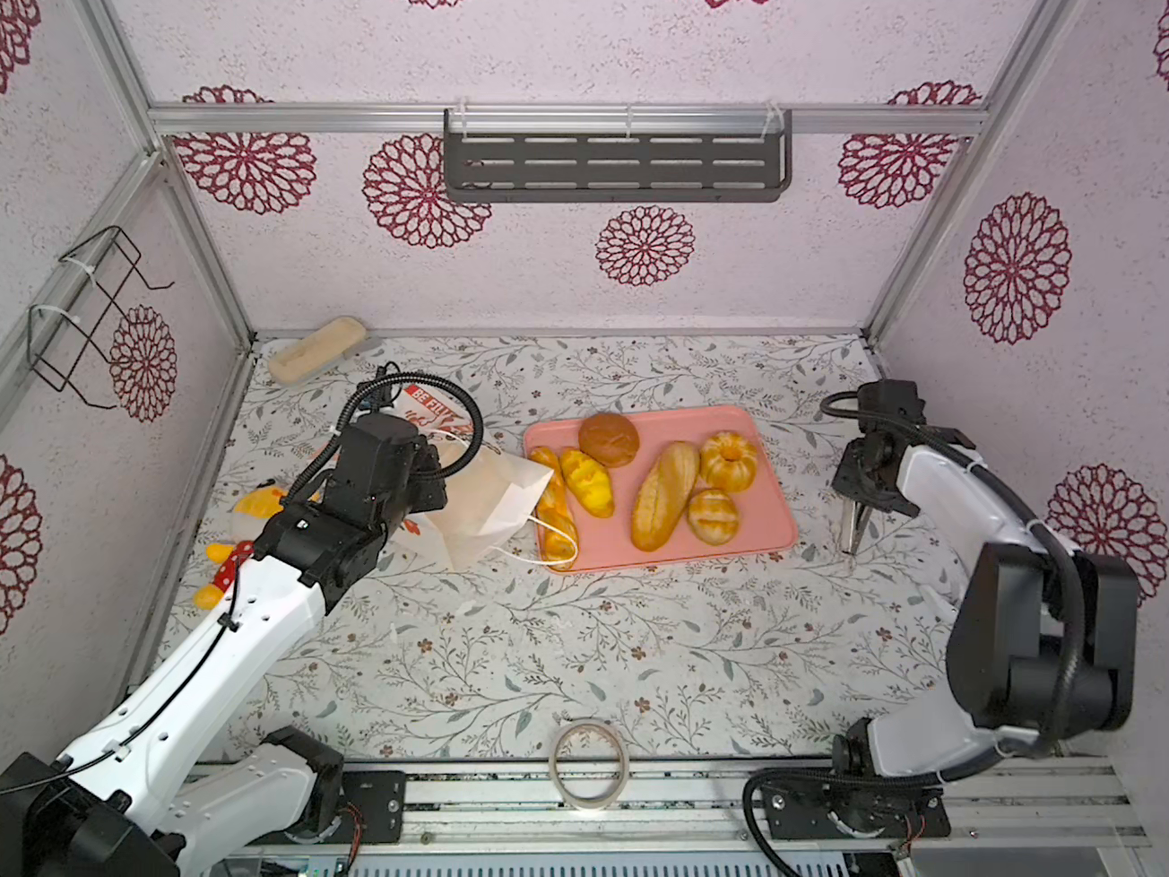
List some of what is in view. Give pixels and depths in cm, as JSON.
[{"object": "clear tape roll", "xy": [622, 747], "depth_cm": 78.0}]
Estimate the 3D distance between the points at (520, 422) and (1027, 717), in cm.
76.4
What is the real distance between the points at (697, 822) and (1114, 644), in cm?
48.0
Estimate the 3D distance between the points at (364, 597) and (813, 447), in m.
0.735
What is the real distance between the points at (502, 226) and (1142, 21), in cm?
82.6
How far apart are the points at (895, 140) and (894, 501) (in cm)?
55.5
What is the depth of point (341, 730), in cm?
81.3
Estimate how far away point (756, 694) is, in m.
0.838
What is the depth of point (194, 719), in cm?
44.4
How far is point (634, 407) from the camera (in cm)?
113.7
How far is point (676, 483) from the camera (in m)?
0.989
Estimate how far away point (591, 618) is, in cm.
90.2
